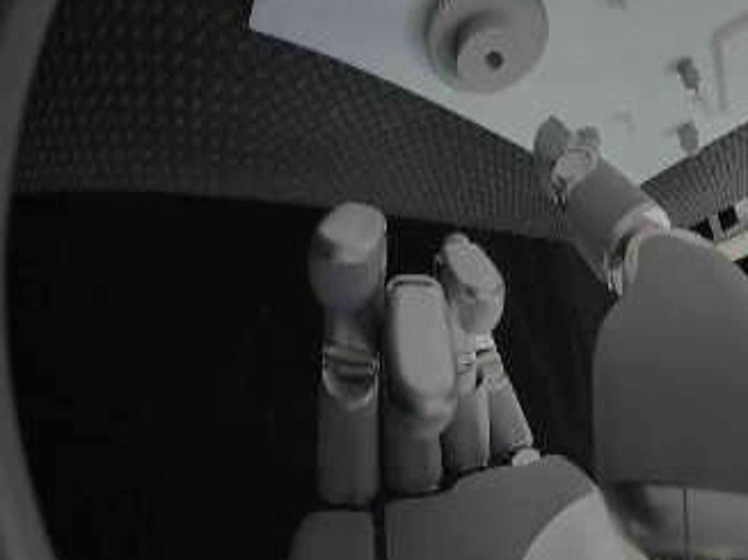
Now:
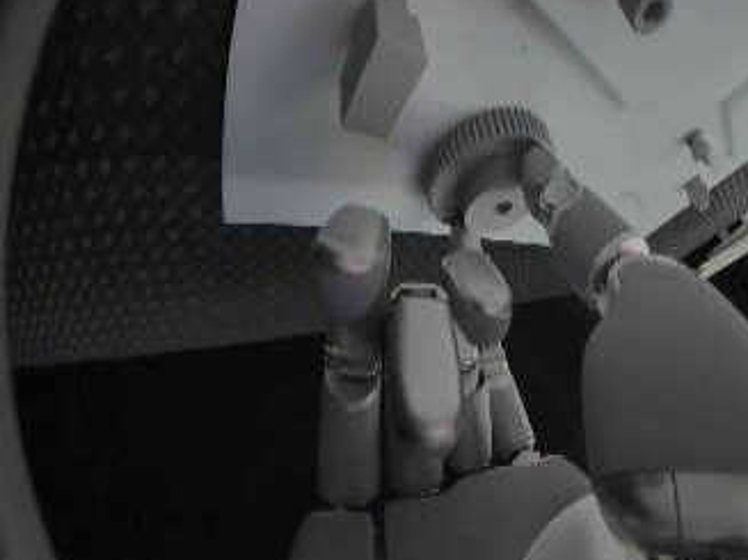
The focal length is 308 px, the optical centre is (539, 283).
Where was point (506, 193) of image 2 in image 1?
[498, 44]
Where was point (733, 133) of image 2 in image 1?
[725, 79]
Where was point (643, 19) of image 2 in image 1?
out of view
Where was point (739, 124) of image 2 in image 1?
[732, 70]
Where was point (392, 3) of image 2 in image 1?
out of view
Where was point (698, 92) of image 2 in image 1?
[690, 11]
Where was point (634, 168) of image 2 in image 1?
[627, 83]
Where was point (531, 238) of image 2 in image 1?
[522, 139]
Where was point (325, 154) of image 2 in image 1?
out of view
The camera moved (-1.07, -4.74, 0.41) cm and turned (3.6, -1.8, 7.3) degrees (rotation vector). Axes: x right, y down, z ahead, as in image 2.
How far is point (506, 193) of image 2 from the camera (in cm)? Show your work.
Match in image 1: (498, 44)
Lens distortion: too large to triangulate
Depth by eye ≈ 12.1 cm
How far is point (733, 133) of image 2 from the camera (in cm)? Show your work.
Match in image 1: (725, 79)
Lens distortion: too large to triangulate
Depth by eye ≈ 20.0 cm
